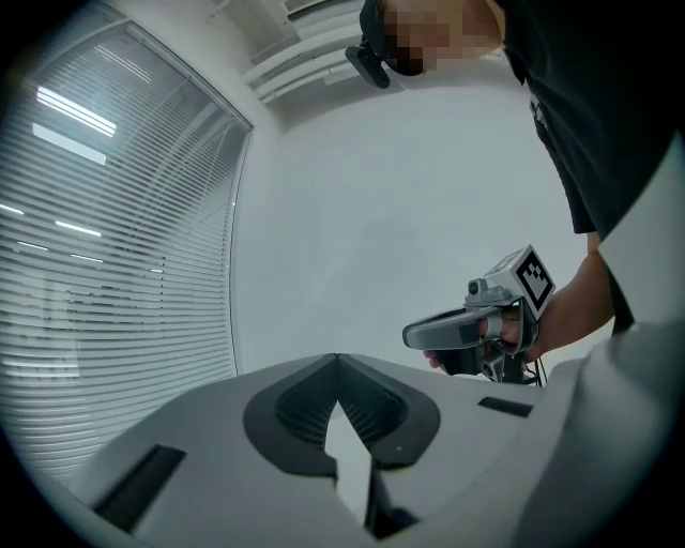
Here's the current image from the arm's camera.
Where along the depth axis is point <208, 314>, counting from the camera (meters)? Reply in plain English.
The z-distance from the camera to point <208, 314> is 0.507 metres.

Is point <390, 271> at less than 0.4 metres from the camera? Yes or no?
no

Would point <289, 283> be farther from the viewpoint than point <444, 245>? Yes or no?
yes

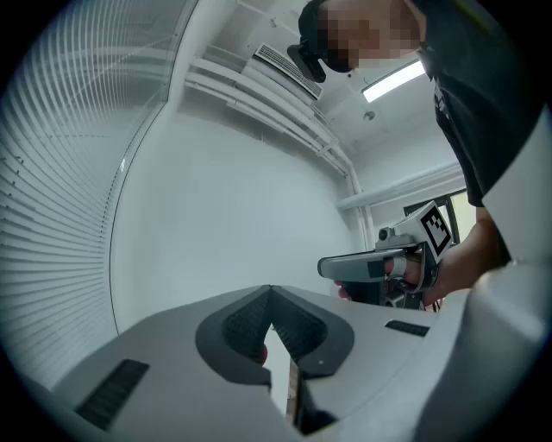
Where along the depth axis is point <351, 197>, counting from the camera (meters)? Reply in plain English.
The z-distance from the camera to point <351, 197> is 2.159 metres.

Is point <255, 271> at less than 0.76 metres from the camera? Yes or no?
no

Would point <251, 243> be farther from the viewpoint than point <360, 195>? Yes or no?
no

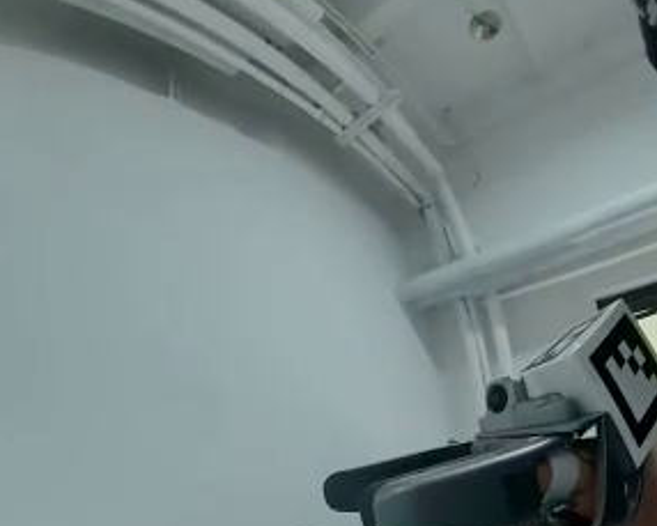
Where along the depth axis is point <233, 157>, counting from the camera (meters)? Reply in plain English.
The z-distance from the camera to point <233, 157> is 1.624 metres.

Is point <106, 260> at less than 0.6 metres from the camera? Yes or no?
no

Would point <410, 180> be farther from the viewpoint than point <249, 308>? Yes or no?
yes

